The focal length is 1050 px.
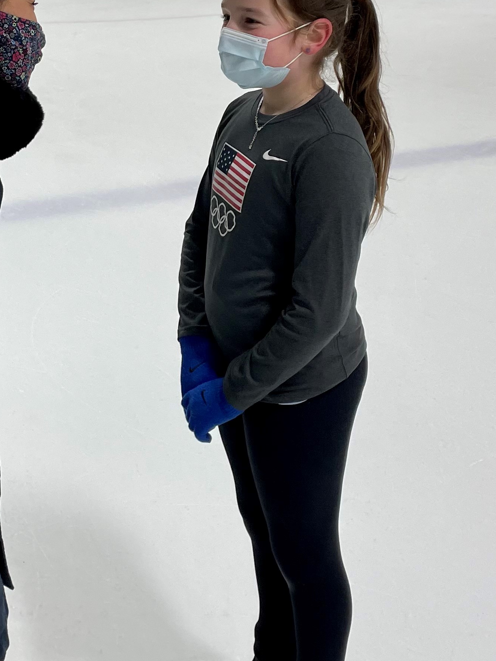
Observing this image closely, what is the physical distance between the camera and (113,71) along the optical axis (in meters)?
6.82

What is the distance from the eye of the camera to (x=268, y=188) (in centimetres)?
149

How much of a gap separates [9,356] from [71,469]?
24.9 inches

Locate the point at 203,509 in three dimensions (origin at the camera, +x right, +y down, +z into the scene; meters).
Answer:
(-0.10, 0.39, 2.40)

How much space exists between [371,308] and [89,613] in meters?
1.55

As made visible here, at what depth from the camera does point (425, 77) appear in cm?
657

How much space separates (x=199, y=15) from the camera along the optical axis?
364 inches

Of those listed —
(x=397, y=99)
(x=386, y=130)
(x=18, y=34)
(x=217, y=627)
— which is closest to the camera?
(x=18, y=34)

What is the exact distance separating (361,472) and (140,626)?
697mm

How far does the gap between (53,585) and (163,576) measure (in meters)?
0.22

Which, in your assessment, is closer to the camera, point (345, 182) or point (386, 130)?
point (345, 182)

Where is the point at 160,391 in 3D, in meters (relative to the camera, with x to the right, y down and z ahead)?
(-0.24, 0.16, 2.89)

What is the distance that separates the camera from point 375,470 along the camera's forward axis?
254 cm

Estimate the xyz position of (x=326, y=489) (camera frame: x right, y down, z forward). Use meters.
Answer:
(0.11, 0.23, 1.59)

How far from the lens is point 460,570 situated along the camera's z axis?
223 centimetres

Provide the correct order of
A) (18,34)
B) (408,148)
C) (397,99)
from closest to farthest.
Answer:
(18,34), (408,148), (397,99)

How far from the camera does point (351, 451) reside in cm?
259

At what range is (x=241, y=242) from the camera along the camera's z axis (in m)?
1.54

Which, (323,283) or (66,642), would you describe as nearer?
(323,283)

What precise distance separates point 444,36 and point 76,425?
6.07 metres

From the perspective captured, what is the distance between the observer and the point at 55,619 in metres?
2.08

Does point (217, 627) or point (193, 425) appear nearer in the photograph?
point (193, 425)

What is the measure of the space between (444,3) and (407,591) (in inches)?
330
